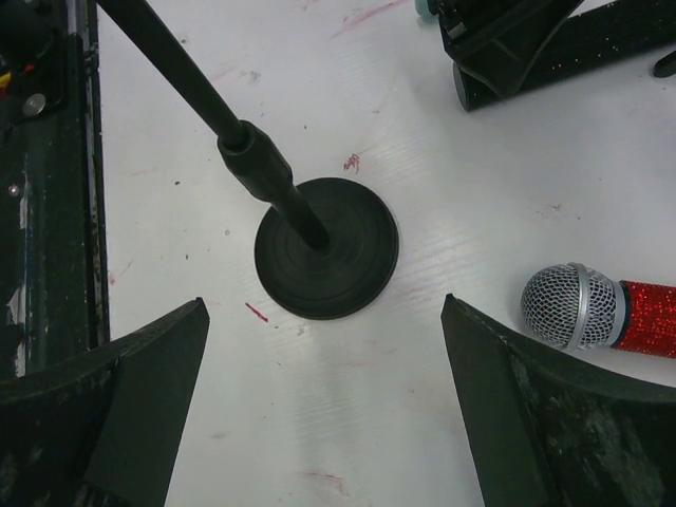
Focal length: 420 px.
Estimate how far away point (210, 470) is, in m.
0.29
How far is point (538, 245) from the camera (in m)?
0.28
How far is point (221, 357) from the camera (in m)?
0.31
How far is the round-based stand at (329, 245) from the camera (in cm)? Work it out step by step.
Actual span ≈ 10.8 cm
Endpoints: (275, 301), (378, 197)
Apparent span = √((378 - 275)² + (301 - 197)²) = 146 px
Distance = focal length · actual span / apparent span = 420 · 10.8 / 146 = 31.1 cm
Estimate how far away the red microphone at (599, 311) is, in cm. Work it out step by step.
Actual span ≈ 3.8 cm
Endpoints: (597, 346), (602, 275)
Apparent span = √((602 - 597)² + (346 - 275)²) = 71 px
Distance = focal length · actual span / apparent span = 420 · 3.8 / 71 = 22.5 cm
